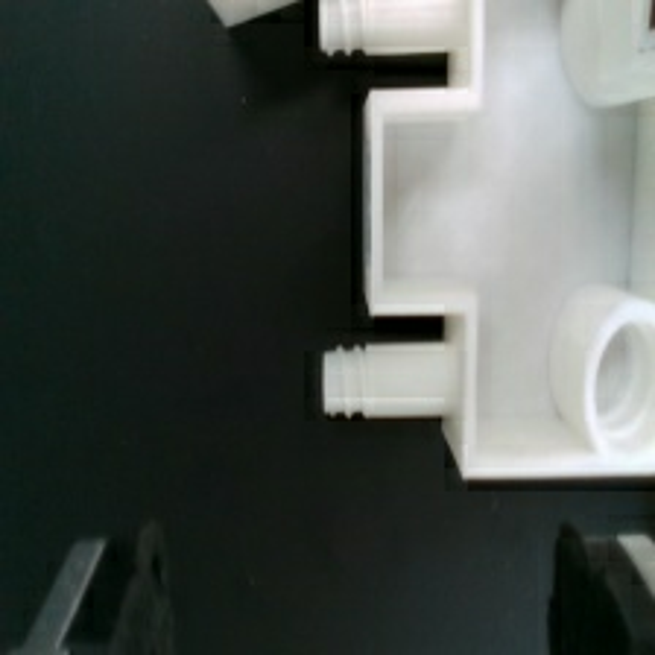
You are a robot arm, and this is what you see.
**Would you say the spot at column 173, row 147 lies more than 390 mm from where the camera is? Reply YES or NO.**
NO.

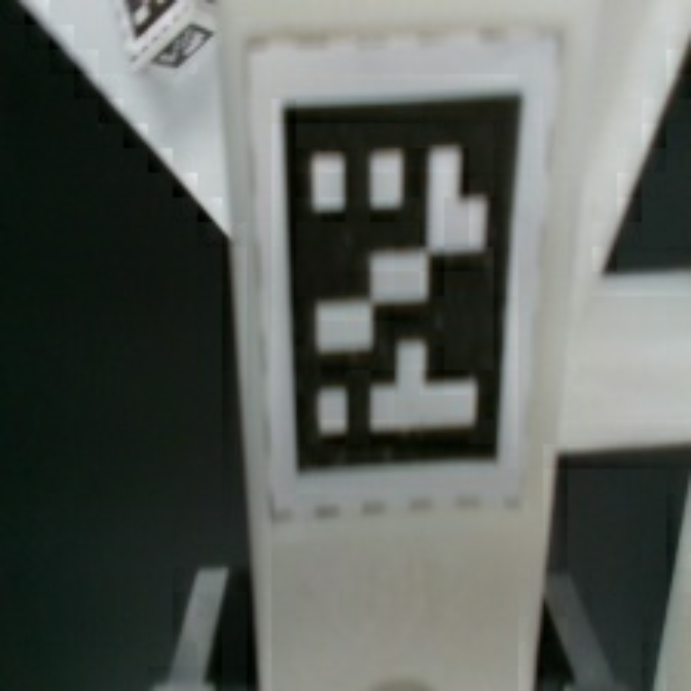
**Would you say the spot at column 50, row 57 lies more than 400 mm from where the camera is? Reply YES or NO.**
NO.

